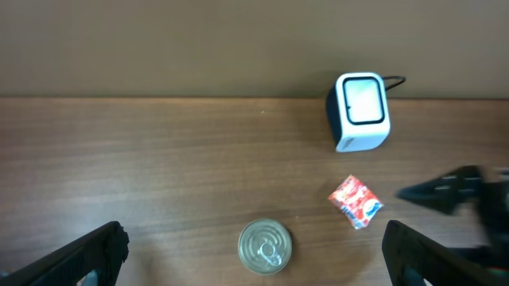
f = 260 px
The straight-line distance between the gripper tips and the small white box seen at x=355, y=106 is 39.0 cm.
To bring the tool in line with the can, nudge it right.
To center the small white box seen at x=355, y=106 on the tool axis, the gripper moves 16.9 cm right and 6.2 cm down.
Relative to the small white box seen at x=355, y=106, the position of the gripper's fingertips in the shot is lower.
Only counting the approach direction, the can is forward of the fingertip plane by 19.9 cm.
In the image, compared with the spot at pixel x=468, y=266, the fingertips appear higher.
